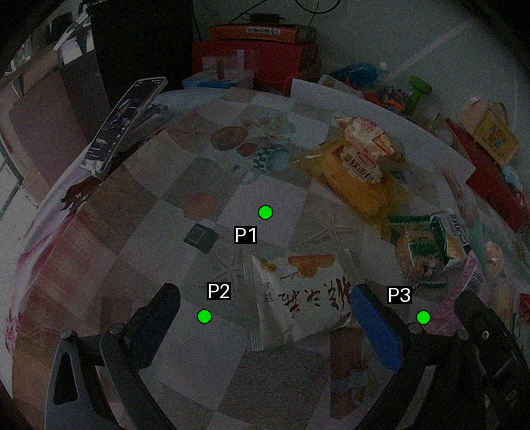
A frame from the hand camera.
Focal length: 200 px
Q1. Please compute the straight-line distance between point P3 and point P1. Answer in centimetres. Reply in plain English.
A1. Between point P3 and point P1, the distance is 17.8 cm.

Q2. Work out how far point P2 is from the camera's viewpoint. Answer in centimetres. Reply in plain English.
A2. The distance between the lens and point P2 is 12.9 cm.

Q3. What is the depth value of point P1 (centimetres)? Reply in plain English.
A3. Point P1 is at a depth of 17.5 cm.

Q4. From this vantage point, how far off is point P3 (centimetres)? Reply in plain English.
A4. Point P3 has a depth from the camera of 13.0 cm.

